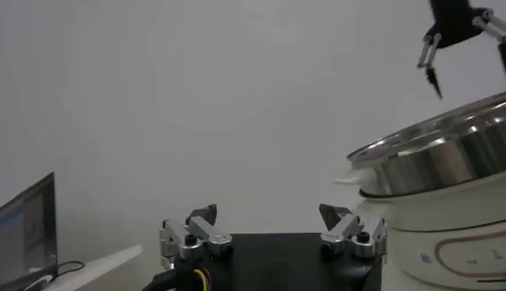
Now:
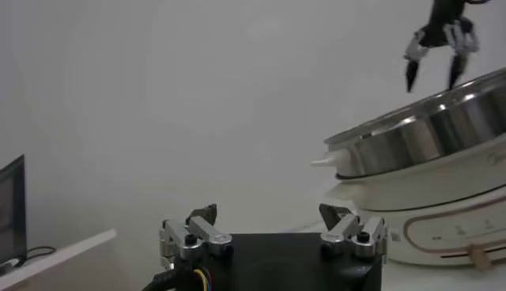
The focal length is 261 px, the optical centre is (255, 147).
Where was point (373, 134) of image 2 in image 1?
[400, 155]
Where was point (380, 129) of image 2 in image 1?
[408, 150]
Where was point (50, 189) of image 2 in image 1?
[76, 204]
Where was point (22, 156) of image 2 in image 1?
[51, 174]
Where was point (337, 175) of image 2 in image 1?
[362, 192]
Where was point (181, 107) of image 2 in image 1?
[200, 122]
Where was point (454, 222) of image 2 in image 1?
[490, 246]
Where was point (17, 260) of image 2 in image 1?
[51, 276]
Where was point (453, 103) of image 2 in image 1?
[485, 124]
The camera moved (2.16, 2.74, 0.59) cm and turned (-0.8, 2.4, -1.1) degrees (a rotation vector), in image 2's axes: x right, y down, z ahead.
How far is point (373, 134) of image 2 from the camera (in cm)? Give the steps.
Same point in image 1: (400, 155)
Lens distortion: small
Without the rotation = (400, 155) rotated by (0.8, -2.4, 1.1) degrees = (386, 154)
Disparity in y = 154 − 134 = 20 px
Pixels from centre = 154 − 147 = 7 px
Depth = (focal length × move down − pixels from centre × move ahead) / disparity = (261 × 2.74 − 7 × 0.59) / 20 = (715.14 − 4.13) / 20 = 711.01 / 20 = 35.6 cm
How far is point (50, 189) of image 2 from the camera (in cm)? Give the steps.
Same point in image 1: (76, 204)
Lens distortion: small
Without the rotation = (76, 204) rotated by (0.8, -2.4, 1.1) degrees = (59, 198)
Disparity in x = 59 − 50 = 9 px, too small to triangulate
Depth by eye ≈ 73.7 cm
